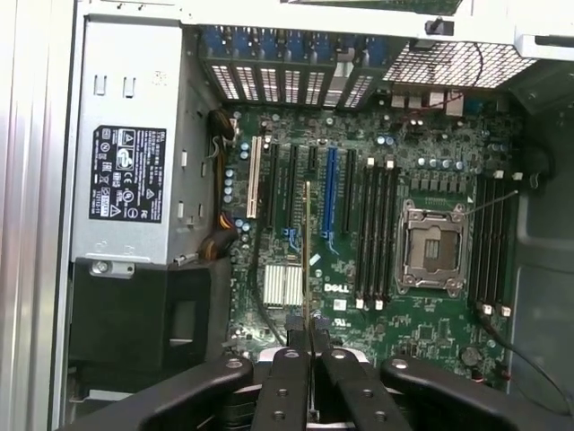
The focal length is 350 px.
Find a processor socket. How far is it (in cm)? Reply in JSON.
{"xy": [431, 258], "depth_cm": 38.2}
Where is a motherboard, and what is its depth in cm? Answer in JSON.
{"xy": [411, 220], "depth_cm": 38.0}
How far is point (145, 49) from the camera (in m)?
0.24
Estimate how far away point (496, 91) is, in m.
0.35
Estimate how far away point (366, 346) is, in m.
0.38
